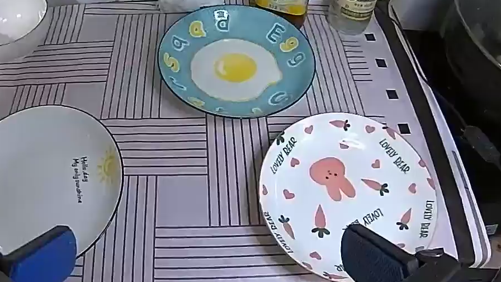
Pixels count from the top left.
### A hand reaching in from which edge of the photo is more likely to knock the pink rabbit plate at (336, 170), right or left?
right

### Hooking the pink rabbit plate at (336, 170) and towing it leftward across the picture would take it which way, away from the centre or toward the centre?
toward the centre

